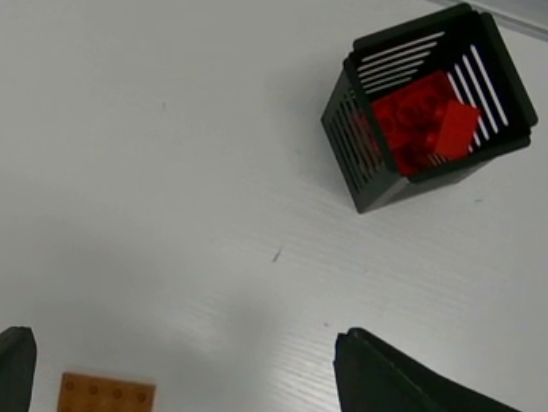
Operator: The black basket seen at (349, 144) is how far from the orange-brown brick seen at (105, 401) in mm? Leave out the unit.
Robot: 232
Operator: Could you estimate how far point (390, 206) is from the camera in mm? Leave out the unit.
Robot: 447
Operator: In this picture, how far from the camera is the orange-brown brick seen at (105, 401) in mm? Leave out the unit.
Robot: 399
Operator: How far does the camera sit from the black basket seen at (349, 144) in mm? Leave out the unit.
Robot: 406
